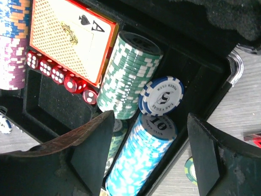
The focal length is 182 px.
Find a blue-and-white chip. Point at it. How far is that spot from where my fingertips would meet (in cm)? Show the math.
Where the fingertips would meet: pixel (149, 116), depth ~ 14.9 cm
Blue-and-white chip: pixel (161, 95), depth ~ 16.0 cm
Ahead = object depth - fingertip depth = 16.0 - 14.9 = 1.1 cm
Right of the fingertips ~ 1.0 cm
Down from the fingertips ~ -1.6 cm
Straight-line distance = sqrt(ahead**2 + right**2 + down**2) = sqrt(1.1**2 + 1.0**2 + (-1.6)**2) = 2.2 cm
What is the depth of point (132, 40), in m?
0.139
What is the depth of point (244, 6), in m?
0.084
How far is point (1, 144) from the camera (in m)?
0.358
